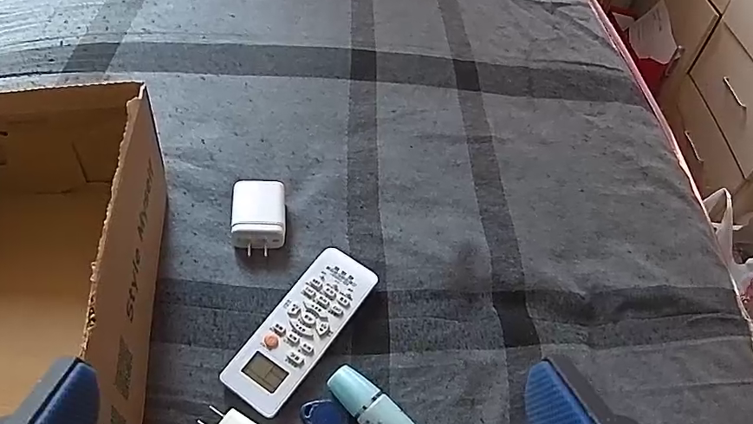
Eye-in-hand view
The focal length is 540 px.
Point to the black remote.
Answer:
I can't answer that: there isn't a black remote in the photo.
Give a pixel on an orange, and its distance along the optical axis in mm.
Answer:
I don't see the orange anywhere in the frame.
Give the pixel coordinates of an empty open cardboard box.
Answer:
x=127, y=301
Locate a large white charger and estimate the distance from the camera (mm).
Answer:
x=257, y=212, 422 mm
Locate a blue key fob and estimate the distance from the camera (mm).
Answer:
x=324, y=418, 340 mm
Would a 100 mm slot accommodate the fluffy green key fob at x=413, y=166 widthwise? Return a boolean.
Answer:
I can't find the fluffy green key fob in this picture.
